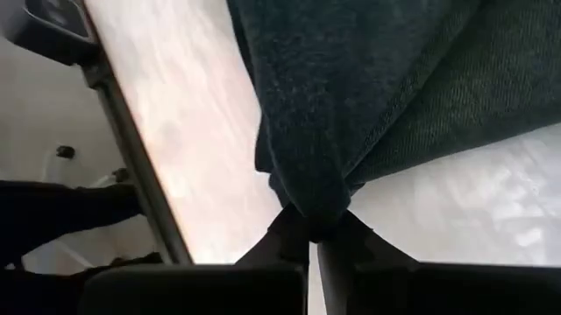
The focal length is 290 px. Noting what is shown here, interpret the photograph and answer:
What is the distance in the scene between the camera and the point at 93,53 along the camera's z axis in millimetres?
224

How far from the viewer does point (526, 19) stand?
0.122 metres

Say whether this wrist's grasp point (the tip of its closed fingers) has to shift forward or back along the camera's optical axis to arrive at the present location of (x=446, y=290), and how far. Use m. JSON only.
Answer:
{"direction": "back", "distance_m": 0.075}

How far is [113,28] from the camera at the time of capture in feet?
0.739

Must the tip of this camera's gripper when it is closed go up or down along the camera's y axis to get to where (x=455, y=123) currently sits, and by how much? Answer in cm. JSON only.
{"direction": "up", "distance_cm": 3.4}

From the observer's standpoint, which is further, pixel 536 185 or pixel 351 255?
pixel 536 185

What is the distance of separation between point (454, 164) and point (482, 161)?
0.040ft

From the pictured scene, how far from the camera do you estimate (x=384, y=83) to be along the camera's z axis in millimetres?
128

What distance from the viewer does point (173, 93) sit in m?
0.198

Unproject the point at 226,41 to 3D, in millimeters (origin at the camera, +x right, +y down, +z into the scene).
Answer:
(-37, -77, 186)

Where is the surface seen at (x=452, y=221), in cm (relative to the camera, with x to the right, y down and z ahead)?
(8.5, 3.2, 14.1)

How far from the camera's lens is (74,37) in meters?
0.209

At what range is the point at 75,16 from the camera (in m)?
0.215

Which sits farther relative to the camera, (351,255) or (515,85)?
(515,85)

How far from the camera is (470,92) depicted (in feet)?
0.416

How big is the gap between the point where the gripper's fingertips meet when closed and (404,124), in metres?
0.061

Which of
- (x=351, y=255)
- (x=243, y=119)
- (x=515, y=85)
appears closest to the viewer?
(x=351, y=255)

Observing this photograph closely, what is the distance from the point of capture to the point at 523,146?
133mm

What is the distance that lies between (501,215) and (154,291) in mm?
156

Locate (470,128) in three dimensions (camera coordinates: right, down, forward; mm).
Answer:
(84, -14, 126)

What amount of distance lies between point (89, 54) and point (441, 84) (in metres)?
0.250

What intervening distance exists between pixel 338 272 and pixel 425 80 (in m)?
0.101

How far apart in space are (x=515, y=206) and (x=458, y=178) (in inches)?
1.04

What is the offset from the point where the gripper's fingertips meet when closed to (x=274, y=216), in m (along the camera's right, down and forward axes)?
(-0.015, 0.015, 0.057)

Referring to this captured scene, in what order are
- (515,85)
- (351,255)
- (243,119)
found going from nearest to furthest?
(351,255)
(515,85)
(243,119)

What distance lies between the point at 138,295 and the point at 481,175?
155 mm

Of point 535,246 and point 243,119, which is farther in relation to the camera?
point 243,119
